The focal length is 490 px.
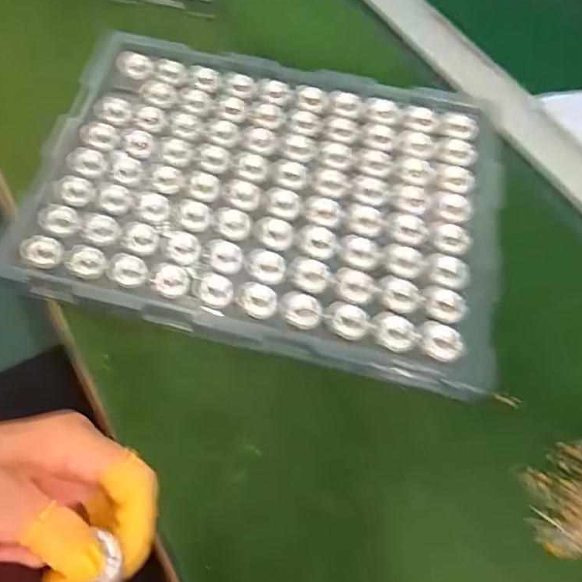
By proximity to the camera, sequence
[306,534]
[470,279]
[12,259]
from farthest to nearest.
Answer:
[470,279] → [12,259] → [306,534]

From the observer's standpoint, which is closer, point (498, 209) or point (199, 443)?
point (199, 443)

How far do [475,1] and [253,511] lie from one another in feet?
3.973

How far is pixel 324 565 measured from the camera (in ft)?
0.931

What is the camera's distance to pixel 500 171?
0.406 meters

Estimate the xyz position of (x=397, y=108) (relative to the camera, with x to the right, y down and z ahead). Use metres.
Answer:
(0.088, -0.155, 0.424)

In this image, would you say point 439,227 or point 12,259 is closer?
point 12,259

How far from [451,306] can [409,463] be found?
0.110 m

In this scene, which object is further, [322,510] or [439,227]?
[439,227]

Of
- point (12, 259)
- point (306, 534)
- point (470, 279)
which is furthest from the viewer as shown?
point (470, 279)

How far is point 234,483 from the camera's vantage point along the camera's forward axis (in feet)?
0.973

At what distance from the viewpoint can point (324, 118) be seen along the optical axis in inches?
16.35

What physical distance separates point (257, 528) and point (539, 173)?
348 millimetres

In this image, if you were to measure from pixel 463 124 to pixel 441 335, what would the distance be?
19.2 centimetres

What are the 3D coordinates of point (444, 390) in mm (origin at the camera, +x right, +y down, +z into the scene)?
(97, 65, 324)

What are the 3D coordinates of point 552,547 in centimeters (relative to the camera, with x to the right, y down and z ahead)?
(15.0, 14.9, 29.7)

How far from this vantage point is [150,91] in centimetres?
40.9

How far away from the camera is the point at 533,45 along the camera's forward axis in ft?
3.899

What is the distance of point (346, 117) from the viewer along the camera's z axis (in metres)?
0.416

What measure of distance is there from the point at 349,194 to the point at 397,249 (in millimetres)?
57

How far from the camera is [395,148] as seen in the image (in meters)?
0.407

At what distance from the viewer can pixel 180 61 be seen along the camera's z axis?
0.427 meters

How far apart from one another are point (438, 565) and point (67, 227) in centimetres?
32.7
